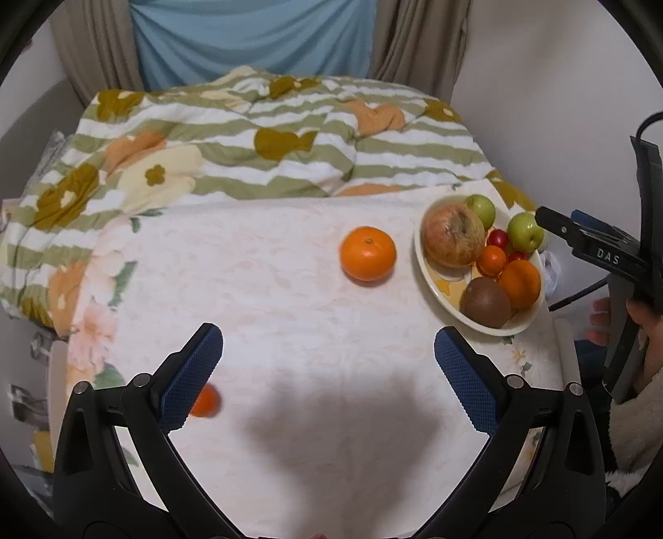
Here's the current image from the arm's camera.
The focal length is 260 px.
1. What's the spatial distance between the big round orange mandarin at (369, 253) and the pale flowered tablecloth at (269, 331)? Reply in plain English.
They're about 12.4 cm apart.
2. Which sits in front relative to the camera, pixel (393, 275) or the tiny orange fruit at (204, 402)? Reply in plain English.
The nearer one is the tiny orange fruit at (204, 402).
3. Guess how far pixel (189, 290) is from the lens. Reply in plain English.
Depth: 25.2 cm.
